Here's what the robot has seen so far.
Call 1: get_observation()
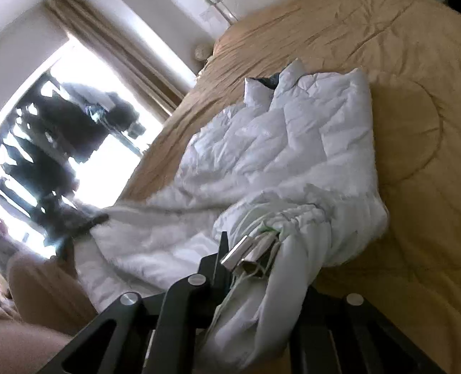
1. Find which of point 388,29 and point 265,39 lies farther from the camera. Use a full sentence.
Depth comparison of point 388,29 and point 265,39: the farther is point 265,39.
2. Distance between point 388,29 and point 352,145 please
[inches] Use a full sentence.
The actual distance between point 388,29 and point 352,145 is close to 21.6 inches.
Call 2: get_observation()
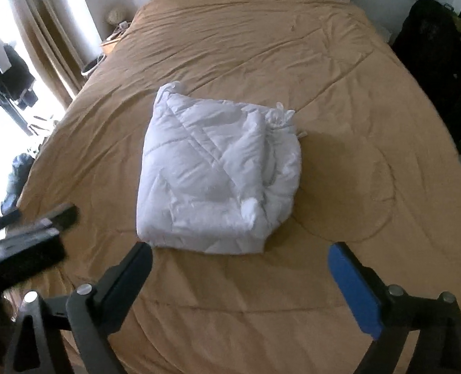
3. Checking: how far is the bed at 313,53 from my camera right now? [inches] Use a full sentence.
Relative to the camera, the bed at 313,53 sits at a depth of 26.9 inches.
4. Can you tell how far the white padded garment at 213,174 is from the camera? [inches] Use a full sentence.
The distance between the camera and the white padded garment at 213,174 comes out to 14.3 inches.
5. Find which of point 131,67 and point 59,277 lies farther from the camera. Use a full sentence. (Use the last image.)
Of point 131,67 and point 59,277, the one with the larger depth is point 131,67.
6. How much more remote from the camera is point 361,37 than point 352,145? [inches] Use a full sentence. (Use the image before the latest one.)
From the viewpoint, point 361,37 is farther than point 352,145 by approximately 8.2 inches.
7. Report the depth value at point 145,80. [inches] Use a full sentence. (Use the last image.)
Looking through the camera, point 145,80 is about 27.2 inches away.
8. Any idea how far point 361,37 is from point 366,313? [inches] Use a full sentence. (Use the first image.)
The direct distance between point 361,37 and point 366,313 works out to 29.2 inches.
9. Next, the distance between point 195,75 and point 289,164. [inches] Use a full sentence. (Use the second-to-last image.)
Point 195,75 and point 289,164 sit about 77.8 inches from each other.
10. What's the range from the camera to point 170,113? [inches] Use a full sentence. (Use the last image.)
Point 170,113 has a depth from the camera of 18.1 inches.
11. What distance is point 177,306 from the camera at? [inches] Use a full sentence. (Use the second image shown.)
The depth of point 177,306 is 14.5 inches.
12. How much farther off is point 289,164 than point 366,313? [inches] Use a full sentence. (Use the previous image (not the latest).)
The difference in camera distance, point 289,164 minus point 366,313, is 10.2 inches.
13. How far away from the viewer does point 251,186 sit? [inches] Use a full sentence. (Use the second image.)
From where the picture was taken, point 251,186 is about 14.0 inches away.
